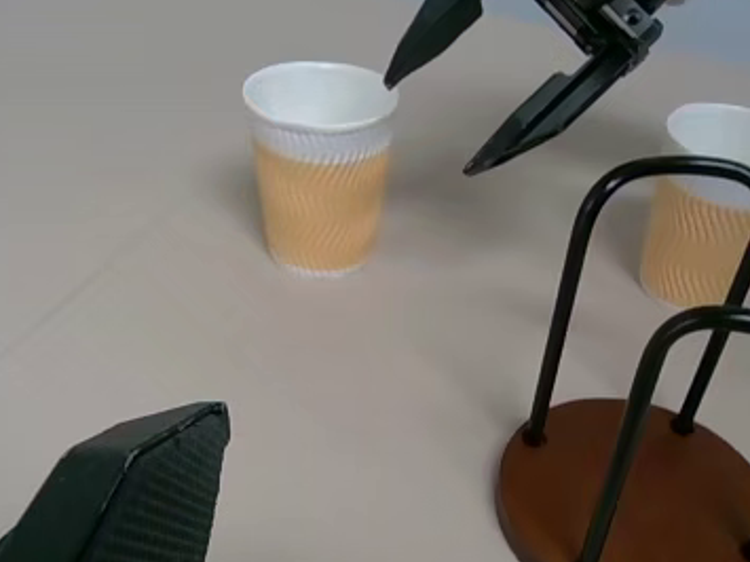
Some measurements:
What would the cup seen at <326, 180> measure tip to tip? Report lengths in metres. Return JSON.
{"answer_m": 0.098}
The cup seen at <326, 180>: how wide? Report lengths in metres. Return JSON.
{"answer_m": 0.059}
